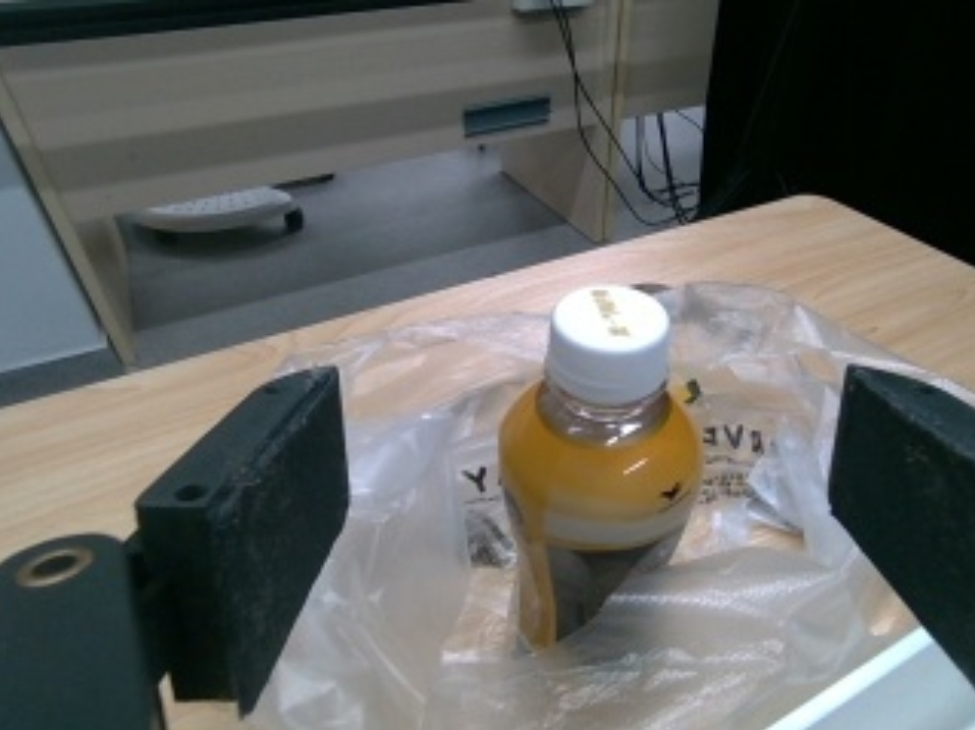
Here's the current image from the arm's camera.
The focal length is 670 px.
Q1. teleop here, will the bottle at (597, 438) fit between the pads at 12 centimeters open?
A1. Yep

Q2. open gripper how much for the white cap at (606, 352), in cm?
A2. 2.8 centimeters

Q3. Check the length of the bottle at (597, 438). Use cm.
A3. 8.2 centimeters

